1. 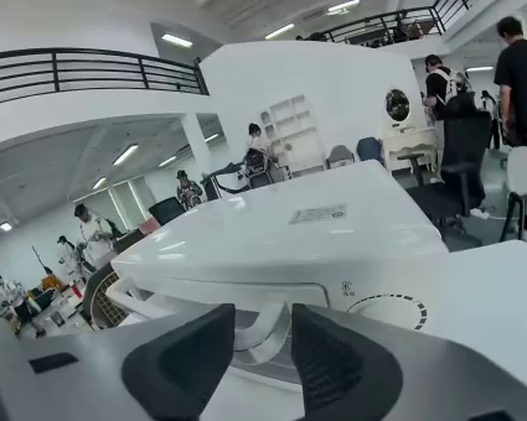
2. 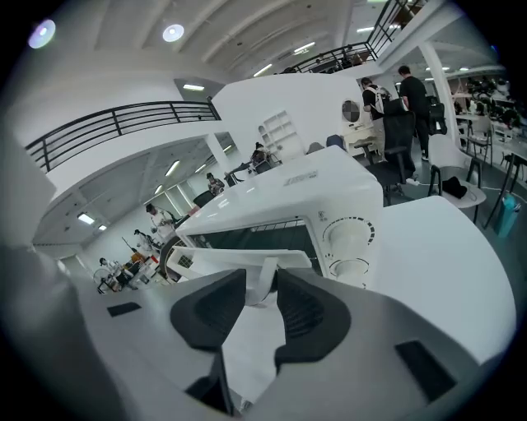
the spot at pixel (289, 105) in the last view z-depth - 2.59 m.
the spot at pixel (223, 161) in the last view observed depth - 3.38 m.
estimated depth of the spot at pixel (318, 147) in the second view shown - 2.92 m.
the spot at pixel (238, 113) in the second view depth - 3.12 m.
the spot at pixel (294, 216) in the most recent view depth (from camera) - 0.12 m.
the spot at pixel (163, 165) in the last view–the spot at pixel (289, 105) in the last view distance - 4.20 m.
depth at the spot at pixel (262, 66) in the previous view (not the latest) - 3.07 m.
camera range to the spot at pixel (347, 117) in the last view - 2.28 m.
